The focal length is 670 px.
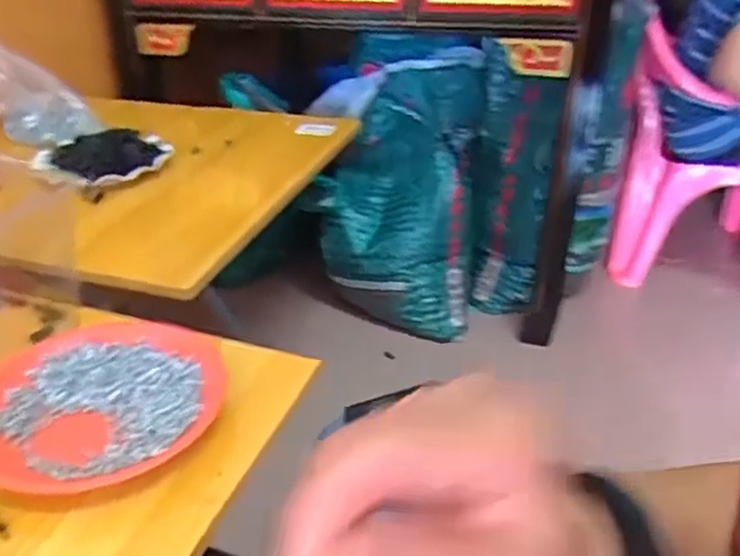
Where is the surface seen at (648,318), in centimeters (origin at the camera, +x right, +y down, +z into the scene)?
(65.9, 9.8, 162.3)

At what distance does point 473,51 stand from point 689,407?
0.955m

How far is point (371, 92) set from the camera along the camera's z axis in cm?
138.6

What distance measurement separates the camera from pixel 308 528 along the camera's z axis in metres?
0.166

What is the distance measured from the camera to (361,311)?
1.523m

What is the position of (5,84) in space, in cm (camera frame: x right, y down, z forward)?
(-57.0, -30.2, 102.9)

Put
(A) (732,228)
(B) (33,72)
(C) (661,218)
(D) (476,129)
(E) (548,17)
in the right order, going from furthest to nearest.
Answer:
(A) (732,228) > (C) (661,218) > (D) (476,129) > (E) (548,17) > (B) (33,72)

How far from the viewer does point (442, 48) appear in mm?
1375

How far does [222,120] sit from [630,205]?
3.384 feet

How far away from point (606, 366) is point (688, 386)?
0.701 ft

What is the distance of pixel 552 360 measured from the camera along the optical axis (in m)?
1.508

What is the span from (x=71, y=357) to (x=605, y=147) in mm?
1102

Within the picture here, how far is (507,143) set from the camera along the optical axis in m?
1.407

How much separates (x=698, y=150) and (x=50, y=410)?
1.429 metres

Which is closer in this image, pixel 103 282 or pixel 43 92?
pixel 103 282

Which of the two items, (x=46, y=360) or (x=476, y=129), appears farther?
(x=476, y=129)

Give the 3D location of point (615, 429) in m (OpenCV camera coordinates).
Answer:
(0.558, 0.347, 1.546)

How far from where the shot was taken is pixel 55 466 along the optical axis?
0.464 metres

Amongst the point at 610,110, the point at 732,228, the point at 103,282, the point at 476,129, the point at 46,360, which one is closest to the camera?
the point at 46,360

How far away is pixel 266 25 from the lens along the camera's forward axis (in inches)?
48.45

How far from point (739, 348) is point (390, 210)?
0.913m

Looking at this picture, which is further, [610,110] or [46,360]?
[610,110]

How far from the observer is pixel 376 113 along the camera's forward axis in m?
1.411
